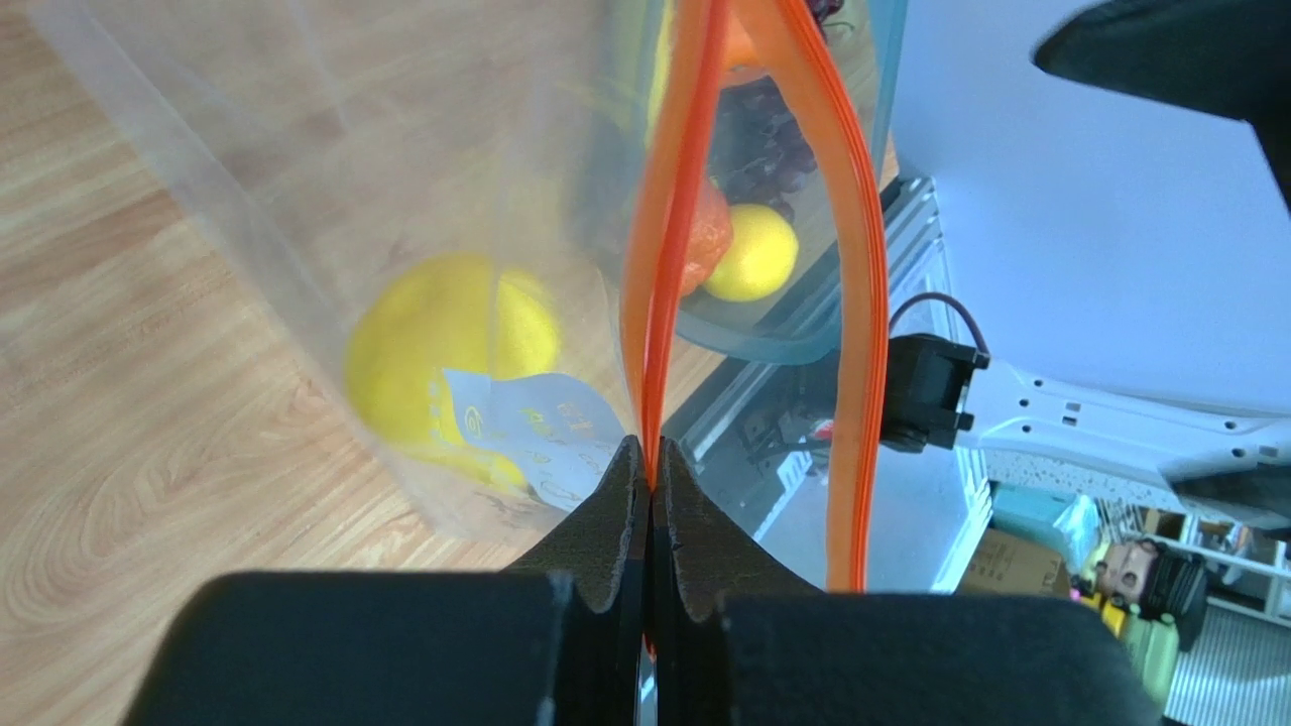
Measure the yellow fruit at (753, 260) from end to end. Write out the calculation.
Actual size ≈ 6.7 cm
Edge pixels: (739, 301), (772, 210)
Apparent size = √((772 − 739)² + (301 − 210)²) = 97 px
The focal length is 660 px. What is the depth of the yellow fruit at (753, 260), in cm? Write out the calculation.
Depth = focal length × actual size / apparent size = 660 × 6.7 / 97 = 45.6 cm
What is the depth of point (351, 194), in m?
0.31
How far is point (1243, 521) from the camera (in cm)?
40.3
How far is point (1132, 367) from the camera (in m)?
0.74
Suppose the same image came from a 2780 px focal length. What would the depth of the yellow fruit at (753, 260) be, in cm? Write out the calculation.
Depth = focal length × actual size / apparent size = 2780 × 6.7 / 97 = 192.0 cm
